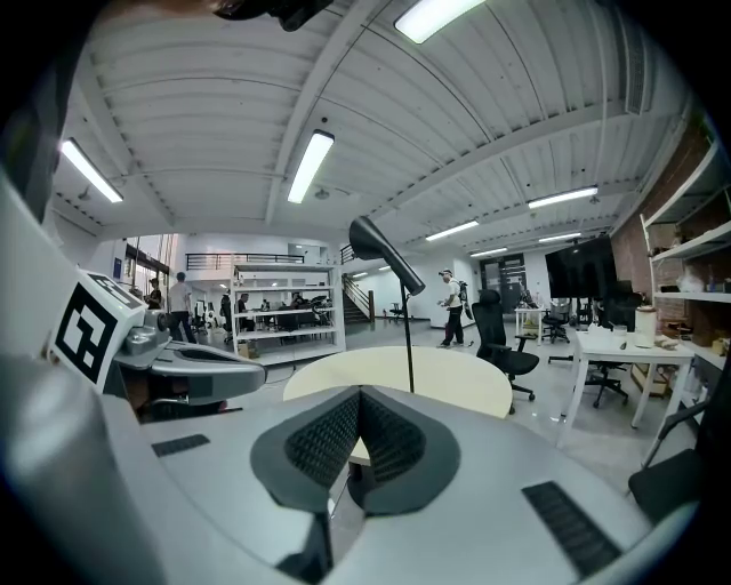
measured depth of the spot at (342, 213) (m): 3.40
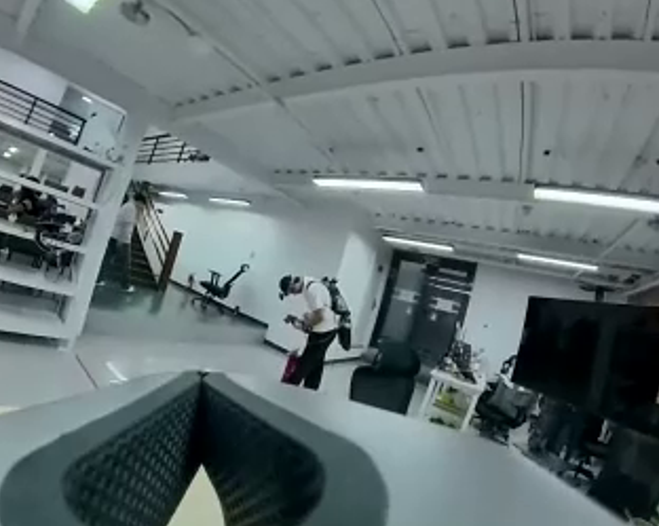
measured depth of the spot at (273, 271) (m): 5.71
